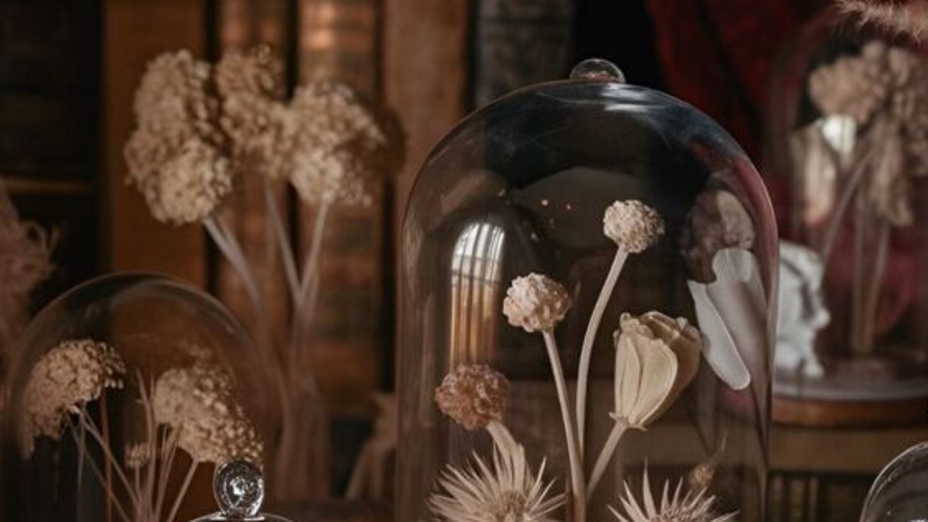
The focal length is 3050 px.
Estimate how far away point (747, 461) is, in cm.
115.2
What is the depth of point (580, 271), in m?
1.111
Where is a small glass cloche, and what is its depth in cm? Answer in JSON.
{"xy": [585, 514], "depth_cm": 112.2}
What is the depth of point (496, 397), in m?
1.109
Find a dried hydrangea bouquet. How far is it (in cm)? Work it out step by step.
Position in the image: (265, 156)
Edge pixels: (227, 52), (329, 494)
Size in pixels = √((329 − 227)² + (494 − 52)²) = 454 px
Physical size ≈ 18.5 cm
Depth = focal length × physical size / size in pixels = 3050 × 18.5 / 454 = 124.3 cm
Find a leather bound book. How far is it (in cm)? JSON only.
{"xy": [241, 30], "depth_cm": 130.7}
